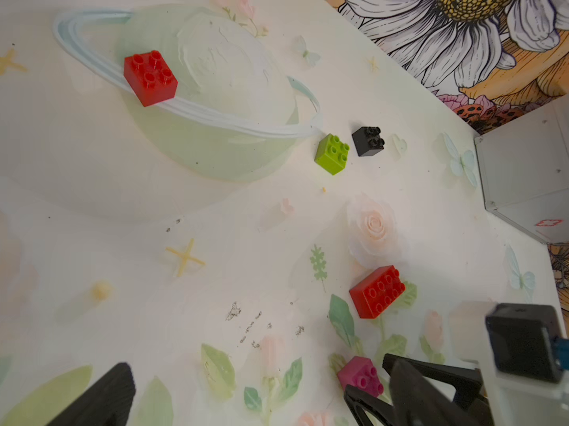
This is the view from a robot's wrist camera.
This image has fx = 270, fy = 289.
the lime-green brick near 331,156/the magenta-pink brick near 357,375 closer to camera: The magenta-pink brick.
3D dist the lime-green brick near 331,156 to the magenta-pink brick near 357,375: 21.8 centimetres.
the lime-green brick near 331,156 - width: 3.8 centimetres.
